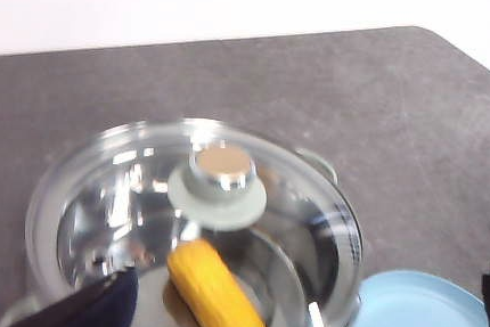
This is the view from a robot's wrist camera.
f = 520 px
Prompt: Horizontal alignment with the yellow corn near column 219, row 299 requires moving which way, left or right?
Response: left

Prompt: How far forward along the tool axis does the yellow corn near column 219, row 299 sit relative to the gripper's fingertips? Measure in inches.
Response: 9.3

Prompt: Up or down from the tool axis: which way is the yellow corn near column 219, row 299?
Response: down

